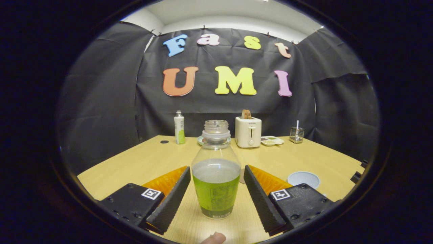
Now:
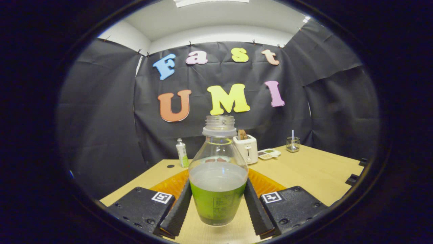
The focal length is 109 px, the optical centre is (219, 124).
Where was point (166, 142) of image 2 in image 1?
[164, 117]
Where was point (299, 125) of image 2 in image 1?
[303, 119]
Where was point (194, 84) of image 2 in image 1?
[202, 63]
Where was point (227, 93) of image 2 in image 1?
[235, 74]
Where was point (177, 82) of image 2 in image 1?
[185, 59]
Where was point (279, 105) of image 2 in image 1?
[286, 95]
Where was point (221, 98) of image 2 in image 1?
[227, 79]
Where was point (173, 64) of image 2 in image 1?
[184, 43]
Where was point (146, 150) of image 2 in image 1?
[142, 123]
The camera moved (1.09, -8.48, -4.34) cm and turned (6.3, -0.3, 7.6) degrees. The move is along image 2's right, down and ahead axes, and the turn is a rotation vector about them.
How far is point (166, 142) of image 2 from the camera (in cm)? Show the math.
Same point in image 1: (164, 117)
Lens distortion: too large to triangulate
Estimated depth ≈ 82.9 cm
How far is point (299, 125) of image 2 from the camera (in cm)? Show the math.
Same point in image 1: (303, 119)
Lens distortion: too large to triangulate
Estimated depth ≈ 89.1 cm
